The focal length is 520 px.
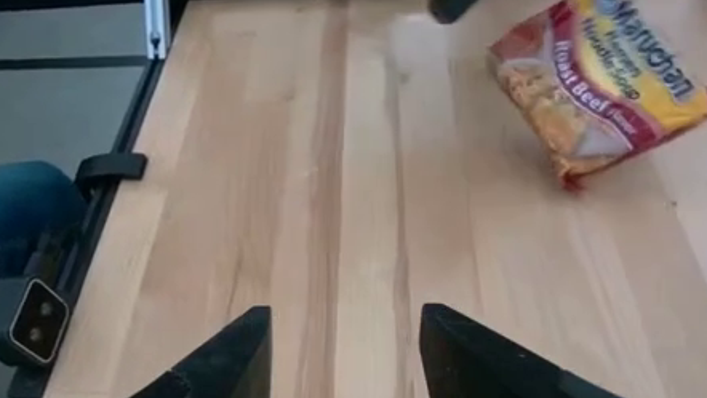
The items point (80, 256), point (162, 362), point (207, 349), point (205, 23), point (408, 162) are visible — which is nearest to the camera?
point (207, 349)

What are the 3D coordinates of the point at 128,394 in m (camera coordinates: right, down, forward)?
(-0.138, 0.119, 0.296)

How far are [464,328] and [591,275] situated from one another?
29.1cm

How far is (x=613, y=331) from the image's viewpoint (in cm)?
32.5

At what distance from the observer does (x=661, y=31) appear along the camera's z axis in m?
0.517

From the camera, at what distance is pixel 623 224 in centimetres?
37.7

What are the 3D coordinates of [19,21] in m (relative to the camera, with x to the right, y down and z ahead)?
(-1.456, -0.779, 2.157)

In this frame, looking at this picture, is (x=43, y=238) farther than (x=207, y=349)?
Yes

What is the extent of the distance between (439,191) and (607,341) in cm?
14.8

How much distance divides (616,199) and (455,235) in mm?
120

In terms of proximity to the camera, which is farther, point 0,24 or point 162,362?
point 0,24

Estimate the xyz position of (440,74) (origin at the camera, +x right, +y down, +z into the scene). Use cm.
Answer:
(7.6, -11.1, 48.7)

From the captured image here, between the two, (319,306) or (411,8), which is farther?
(411,8)

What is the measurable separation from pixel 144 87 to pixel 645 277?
440mm

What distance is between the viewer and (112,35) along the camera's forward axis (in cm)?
205.3

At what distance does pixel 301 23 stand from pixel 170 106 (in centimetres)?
16.8

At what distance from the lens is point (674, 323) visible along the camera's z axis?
329mm

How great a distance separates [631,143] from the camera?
34.7 centimetres

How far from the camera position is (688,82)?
346mm

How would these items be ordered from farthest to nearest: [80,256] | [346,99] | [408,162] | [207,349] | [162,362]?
[346,99] → [408,162] → [80,256] → [162,362] → [207,349]

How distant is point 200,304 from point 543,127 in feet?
0.864

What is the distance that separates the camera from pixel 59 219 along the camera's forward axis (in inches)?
16.80

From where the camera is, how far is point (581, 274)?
35.2 cm
